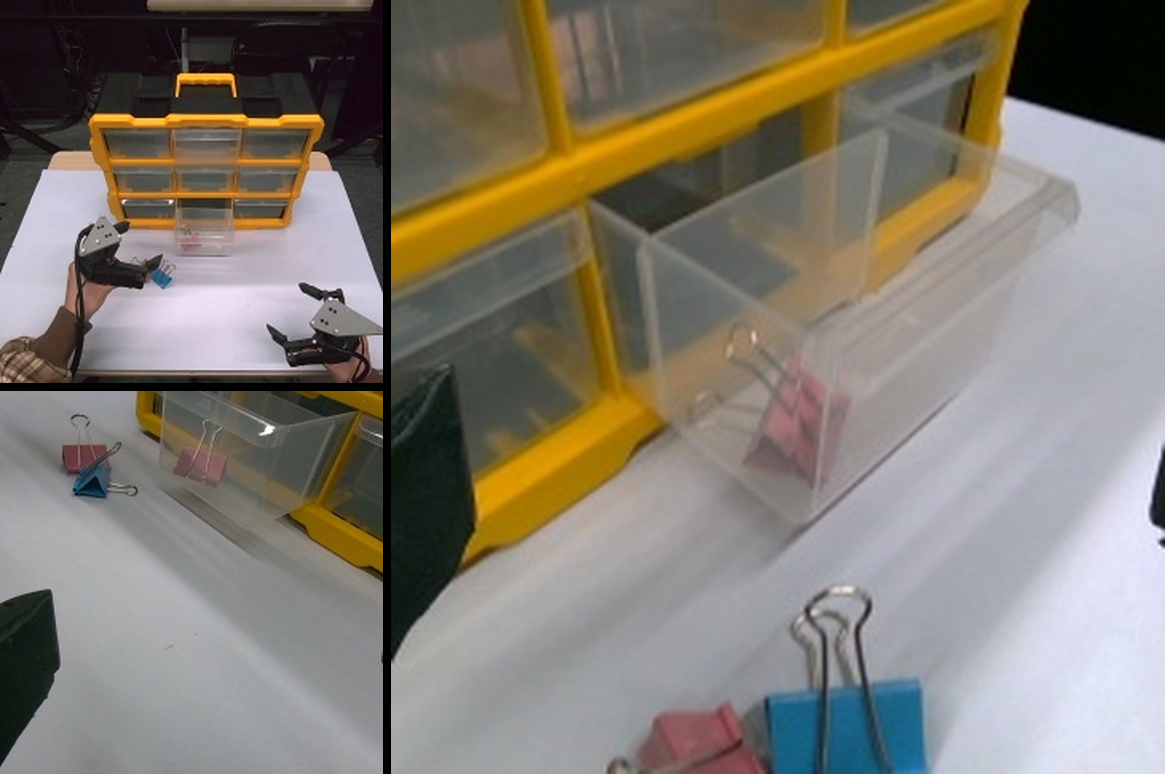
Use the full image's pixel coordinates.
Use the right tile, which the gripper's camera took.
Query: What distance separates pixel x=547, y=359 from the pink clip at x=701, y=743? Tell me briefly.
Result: Straight-line distance, pixel x=547, y=359 to the pink clip at x=701, y=743: 126 millimetres.
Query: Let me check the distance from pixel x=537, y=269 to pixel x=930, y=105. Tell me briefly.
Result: Straight-line distance, pixel x=537, y=269 to pixel x=930, y=105: 219 millimetres.
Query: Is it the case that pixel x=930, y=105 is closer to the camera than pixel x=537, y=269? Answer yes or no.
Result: No
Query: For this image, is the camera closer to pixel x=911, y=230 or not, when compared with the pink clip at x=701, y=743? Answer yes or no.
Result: No
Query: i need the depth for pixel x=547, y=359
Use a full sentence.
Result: Pixel x=547, y=359 has a depth from the camera of 230 millimetres.
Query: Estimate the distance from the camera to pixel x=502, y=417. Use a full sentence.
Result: The camera's distance to pixel x=502, y=417 comes out to 226 millimetres.
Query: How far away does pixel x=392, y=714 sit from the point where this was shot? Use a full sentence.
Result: Pixel x=392, y=714 has a depth from the camera of 198 millimetres.
